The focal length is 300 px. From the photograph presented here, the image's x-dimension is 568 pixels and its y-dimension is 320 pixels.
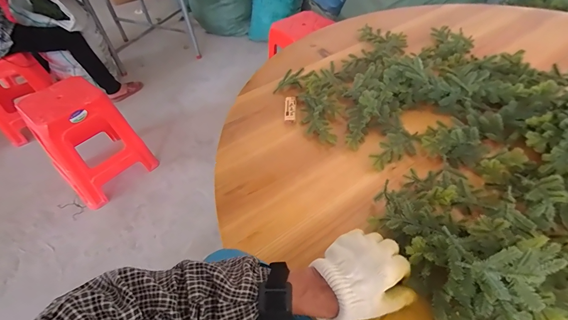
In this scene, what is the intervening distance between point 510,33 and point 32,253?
1899 millimetres

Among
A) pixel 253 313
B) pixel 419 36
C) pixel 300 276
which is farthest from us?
pixel 419 36

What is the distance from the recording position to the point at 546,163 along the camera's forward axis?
1.449ft

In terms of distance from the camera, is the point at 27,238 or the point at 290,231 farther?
the point at 27,238

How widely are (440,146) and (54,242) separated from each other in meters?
1.566

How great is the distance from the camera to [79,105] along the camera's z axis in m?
1.200

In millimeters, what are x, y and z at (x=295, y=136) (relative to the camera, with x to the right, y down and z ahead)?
(22, -47, 578)

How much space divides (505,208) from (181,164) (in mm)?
1478

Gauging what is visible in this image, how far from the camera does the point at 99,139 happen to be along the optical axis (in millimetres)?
1561

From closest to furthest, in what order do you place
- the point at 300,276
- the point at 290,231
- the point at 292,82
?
the point at 300,276 < the point at 290,231 < the point at 292,82

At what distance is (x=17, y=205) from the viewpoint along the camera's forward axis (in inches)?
58.90

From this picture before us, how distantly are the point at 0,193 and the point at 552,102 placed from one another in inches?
84.54

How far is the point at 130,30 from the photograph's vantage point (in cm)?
226.5

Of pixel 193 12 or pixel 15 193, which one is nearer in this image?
pixel 15 193

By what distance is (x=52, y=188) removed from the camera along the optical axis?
4.830ft

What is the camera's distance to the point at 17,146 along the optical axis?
164.9 centimetres

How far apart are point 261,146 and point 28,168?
5.280 feet

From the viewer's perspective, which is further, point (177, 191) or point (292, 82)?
point (177, 191)

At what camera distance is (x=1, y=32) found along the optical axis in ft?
4.259

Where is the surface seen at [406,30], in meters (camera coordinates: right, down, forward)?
(0.341, -0.360, 0.821)

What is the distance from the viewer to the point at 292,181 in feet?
1.640

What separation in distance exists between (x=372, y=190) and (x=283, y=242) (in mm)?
168

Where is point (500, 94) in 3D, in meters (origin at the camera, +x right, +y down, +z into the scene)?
(0.406, -0.124, 0.555)
